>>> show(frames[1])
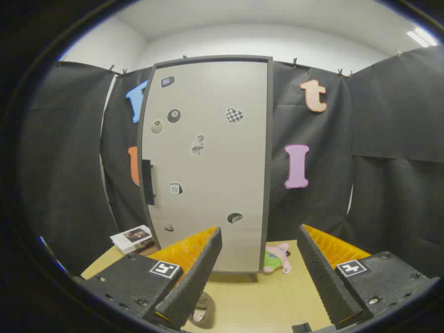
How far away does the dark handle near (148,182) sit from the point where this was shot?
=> 47.1cm.
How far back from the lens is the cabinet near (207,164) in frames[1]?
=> 44.1cm.
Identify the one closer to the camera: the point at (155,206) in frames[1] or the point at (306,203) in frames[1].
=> The point at (155,206) in frames[1].
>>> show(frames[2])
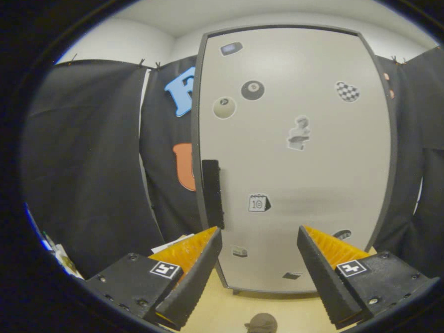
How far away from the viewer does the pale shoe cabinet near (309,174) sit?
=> 24.9cm.
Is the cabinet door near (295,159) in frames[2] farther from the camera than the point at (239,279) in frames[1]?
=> No.
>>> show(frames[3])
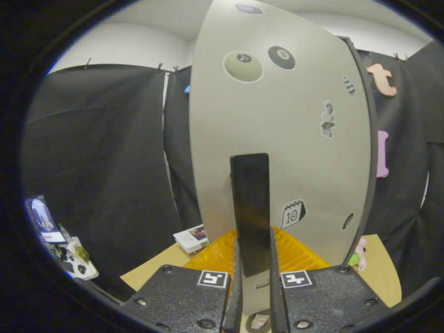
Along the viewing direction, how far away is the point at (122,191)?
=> 96.9cm.
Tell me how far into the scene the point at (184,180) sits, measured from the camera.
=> 111.0cm.
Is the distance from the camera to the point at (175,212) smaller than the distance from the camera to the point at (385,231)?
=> No.
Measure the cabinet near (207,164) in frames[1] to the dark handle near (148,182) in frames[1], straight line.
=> 20.4cm.
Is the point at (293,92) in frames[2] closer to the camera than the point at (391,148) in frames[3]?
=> Yes.
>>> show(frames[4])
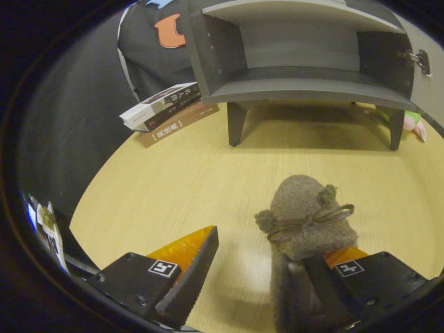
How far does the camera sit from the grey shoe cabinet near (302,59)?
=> 31.1cm.
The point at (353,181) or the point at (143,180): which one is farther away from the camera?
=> The point at (143,180).
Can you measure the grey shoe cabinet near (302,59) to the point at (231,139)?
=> 33.4cm.
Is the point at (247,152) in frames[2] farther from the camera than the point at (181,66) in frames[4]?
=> No.
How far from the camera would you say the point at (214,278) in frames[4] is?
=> 13.4cm.
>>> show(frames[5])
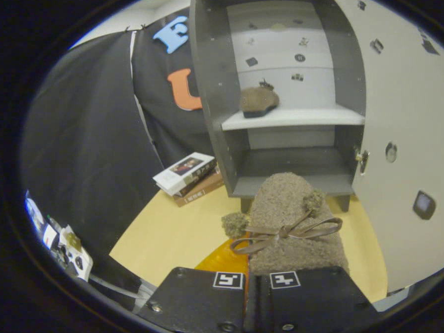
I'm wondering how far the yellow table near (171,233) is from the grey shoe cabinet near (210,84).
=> 50.4cm.
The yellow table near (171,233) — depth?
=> 48.1cm.
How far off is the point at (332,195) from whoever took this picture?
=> 33.4cm.
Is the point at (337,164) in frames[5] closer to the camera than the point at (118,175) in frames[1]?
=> Yes.
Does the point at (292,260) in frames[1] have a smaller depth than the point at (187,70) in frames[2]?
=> Yes.
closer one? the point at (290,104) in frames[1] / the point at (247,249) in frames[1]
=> The point at (247,249) in frames[1].
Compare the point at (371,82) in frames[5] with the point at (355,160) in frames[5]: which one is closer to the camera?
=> The point at (371,82) in frames[5].
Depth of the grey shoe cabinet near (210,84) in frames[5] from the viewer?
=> 31.9cm.
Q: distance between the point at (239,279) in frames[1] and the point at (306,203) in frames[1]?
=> 79.4cm.
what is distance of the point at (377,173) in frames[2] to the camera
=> 19.0cm.
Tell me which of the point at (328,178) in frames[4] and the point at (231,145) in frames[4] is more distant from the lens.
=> The point at (231,145) in frames[4].
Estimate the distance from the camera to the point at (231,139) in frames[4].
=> 30.8cm.
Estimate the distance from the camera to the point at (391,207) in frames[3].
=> 52.7cm.
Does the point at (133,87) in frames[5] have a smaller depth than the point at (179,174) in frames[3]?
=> Yes.
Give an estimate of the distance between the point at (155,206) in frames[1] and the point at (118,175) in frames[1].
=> 84.4cm.
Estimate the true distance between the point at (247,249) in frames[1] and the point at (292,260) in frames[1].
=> 34.6cm.
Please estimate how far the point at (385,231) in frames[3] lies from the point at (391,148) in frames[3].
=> 63.4cm.
